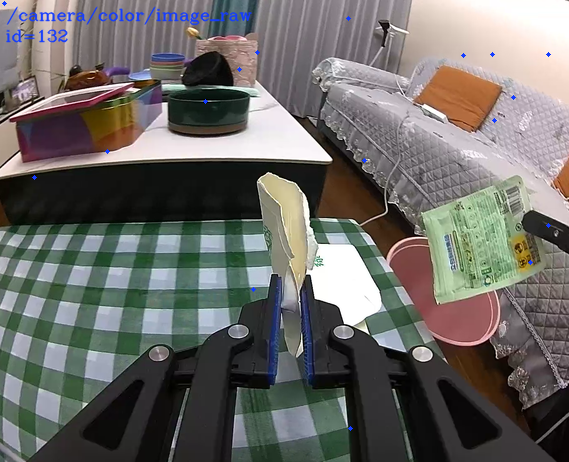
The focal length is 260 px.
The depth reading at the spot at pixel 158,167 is 11.5 inches.
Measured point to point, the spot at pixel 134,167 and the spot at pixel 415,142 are 34.5 inches apart.
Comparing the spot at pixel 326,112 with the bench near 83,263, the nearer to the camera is the bench near 83,263.
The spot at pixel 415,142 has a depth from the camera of 31.5 inches.
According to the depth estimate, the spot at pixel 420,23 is 56.6 inches from the camera.
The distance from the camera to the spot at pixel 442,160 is 27.0 inches.
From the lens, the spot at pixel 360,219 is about 39.3 inches away.
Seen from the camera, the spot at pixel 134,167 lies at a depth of 11.2 inches.
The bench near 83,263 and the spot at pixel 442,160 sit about 36.3 inches from each other.
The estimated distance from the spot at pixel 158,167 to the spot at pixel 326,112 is 58.1 inches.
